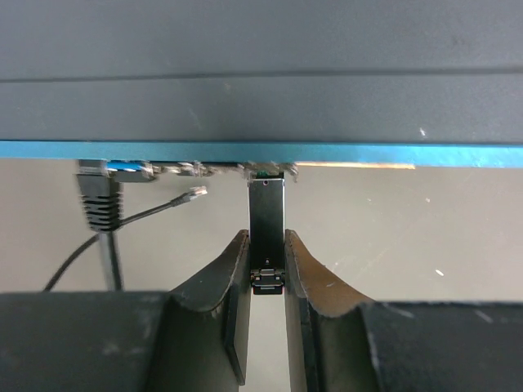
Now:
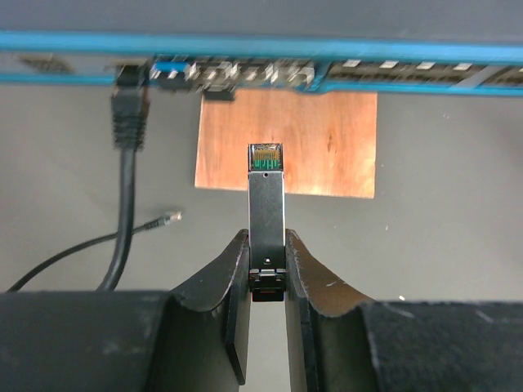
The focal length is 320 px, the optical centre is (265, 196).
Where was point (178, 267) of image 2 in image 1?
[208, 240]
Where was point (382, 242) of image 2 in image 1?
[419, 216]
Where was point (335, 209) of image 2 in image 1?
[369, 181]
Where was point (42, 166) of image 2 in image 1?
hidden
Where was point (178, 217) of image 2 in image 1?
[204, 193]
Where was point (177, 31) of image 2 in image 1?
[120, 136]
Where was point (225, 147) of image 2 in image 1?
hidden
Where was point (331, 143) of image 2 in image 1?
hidden
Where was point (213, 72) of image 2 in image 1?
[177, 167]
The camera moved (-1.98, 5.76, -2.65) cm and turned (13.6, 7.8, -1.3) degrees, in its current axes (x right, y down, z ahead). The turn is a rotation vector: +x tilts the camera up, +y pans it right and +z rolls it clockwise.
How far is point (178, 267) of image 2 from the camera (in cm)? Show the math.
Same point in image 1: (208, 240)
Lens distortion: small
With the camera's turn undone = (208, 240) rotated by (-13.6, -7.8, 1.3) degrees = (154, 323)
Disparity in y = 323 − 267 = 56 px
Pixels from centre = 323 − 196 = 127 px
Depth = (focal length × move down − pixels from centre × move ahead) / disparity = (320 × 5.76 − 127 × (-2.65)) / 56 = (1843.2 − (-336.55)) / 56 = 2179.75 / 56 = 38.9 cm
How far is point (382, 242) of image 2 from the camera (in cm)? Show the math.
Same point in image 1: (419, 216)
Lens distortion: small
With the camera's turn undone = (419, 216) rotated by (-13.6, -7.8, 1.3) degrees = (372, 295)
Disparity in y = 295 − 242 = 53 px
Pixels from centre = 295 − 196 = 99 px
Depth = (focal length × move down − pixels from centre × move ahead) / disparity = (320 × 5.76 − 99 × (-2.65)) / 53 = (1843.2 − (-262.35)) / 53 = 2105.55 / 53 = 39.7 cm
